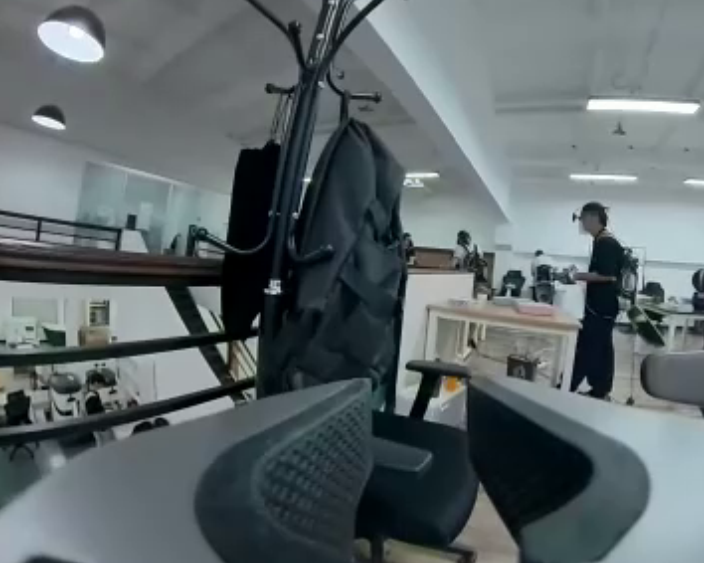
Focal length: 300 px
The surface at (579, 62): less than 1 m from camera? Nope
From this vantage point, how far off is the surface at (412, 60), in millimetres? 1458 mm
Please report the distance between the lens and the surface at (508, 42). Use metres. 2.178 m
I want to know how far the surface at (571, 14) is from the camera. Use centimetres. 155.9 cm
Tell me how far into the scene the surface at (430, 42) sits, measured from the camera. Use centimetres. 159.6 cm
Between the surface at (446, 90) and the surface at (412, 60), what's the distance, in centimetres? 63.2 cm
